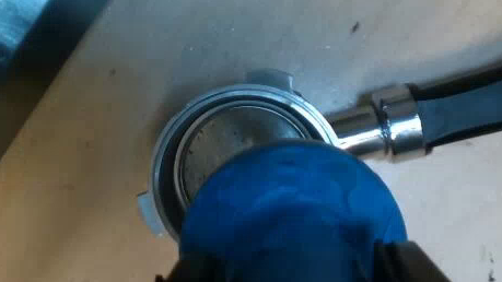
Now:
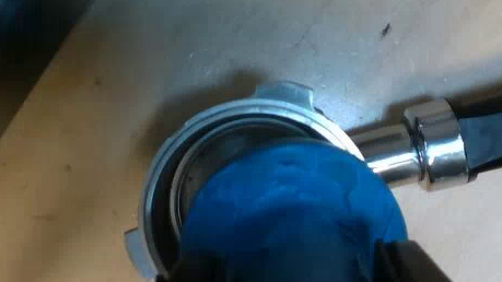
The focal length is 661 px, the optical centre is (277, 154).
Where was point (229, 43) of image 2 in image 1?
[222, 39]
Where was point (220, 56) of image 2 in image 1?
[215, 50]
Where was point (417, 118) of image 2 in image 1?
[382, 100]
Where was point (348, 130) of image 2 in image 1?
[324, 112]
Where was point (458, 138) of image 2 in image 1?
[416, 117]
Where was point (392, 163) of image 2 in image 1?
[360, 138]
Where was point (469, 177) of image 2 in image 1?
[426, 150]
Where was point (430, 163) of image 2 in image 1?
[393, 138]
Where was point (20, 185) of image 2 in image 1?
[46, 159]
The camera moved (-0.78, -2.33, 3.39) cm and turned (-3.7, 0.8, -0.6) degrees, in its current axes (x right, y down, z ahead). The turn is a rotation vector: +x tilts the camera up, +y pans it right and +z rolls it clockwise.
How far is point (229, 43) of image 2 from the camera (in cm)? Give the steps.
In image 1: (222, 39)
Lens distortion: small
Without the rotation = (222, 39) rotated by (3.7, -0.8, 0.6) degrees = (213, -6)
Parallax in y = -6 - 43 = -49 px
Pixels from centre = -6 - 154 = -160 px
Depth = (focal length * move down - pixels from centre * move ahead) / parallax = (661 * (-2.33) - (-160) * 3.39) / (-49) = (-1540.13 - (-542.4)) / (-49) = -997.73 / (-49) = 20.4 cm
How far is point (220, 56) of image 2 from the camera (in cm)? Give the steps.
In image 1: (215, 50)
Lens distortion: small
Without the rotation = (215, 50) rotated by (3.7, -0.8, 0.6) degrees = (206, 5)
Parallax in y = 5 - 56 = -51 px
Pixels from centre = 5 - 154 = -149 px
Depth = (focal length * move down - pixels from centre * move ahead) / parallax = (661 * (-2.33) - (-149) * 3.39) / (-51) = (-1540.13 - (-505.11)) / (-51) = -1035.02 / (-51) = 20.3 cm
